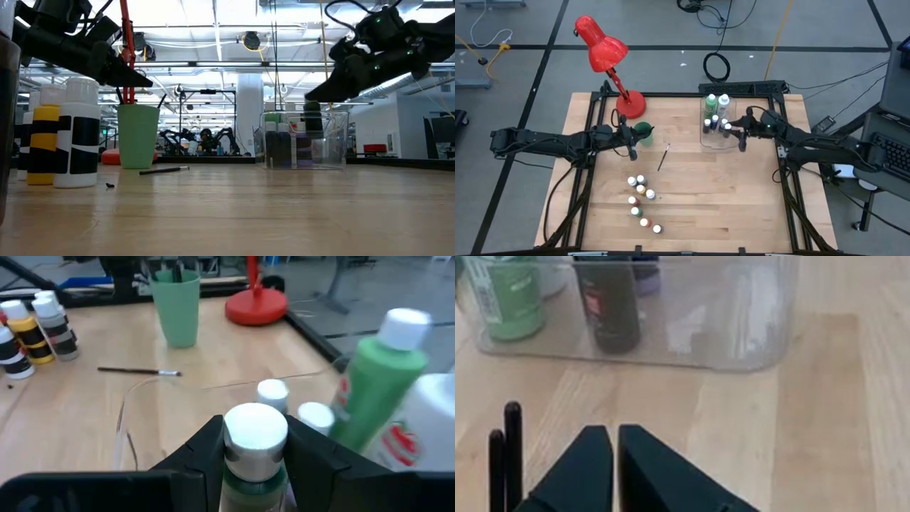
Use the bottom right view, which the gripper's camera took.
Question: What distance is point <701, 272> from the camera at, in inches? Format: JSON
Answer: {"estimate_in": 13.2}

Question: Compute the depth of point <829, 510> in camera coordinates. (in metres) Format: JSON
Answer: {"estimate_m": 0.298}

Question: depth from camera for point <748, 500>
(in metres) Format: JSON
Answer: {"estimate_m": 0.305}

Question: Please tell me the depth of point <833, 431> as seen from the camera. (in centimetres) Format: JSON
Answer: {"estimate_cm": 33.7}

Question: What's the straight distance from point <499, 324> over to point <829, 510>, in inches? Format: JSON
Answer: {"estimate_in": 9.5}

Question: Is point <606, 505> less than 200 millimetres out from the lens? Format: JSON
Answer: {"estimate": true}

